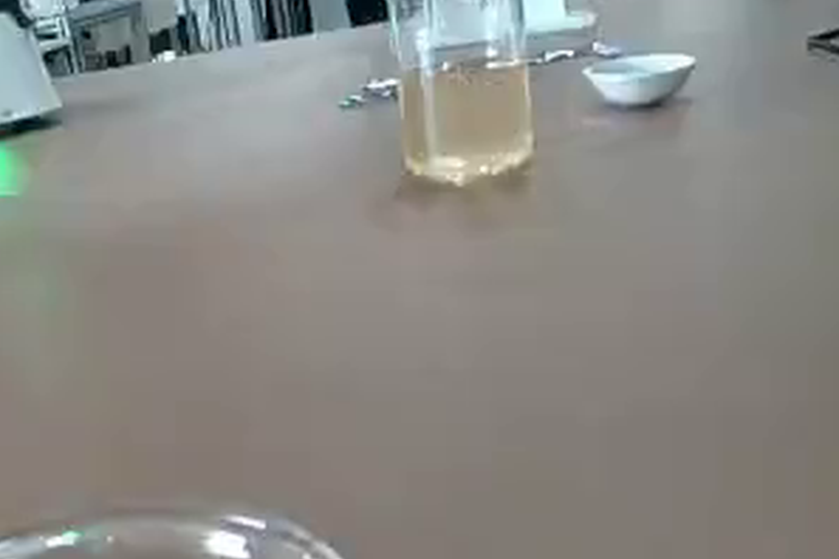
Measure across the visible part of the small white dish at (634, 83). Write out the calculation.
Real size ≈ 5.7 cm
Edge pixels: (588, 80), (685, 80)
Size in the image = 685 − 588 = 97 px
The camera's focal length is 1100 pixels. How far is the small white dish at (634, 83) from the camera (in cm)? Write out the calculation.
Depth = focal length × real size / size in the image = 1100 × 5.7 / 97 = 64.6 cm
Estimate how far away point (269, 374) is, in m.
0.365
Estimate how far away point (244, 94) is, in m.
1.097
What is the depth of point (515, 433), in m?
0.295
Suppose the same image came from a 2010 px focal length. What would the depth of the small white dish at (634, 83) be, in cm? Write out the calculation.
Depth = focal length × real size / size in the image = 2010 × 5.7 / 97 = 118.1 cm
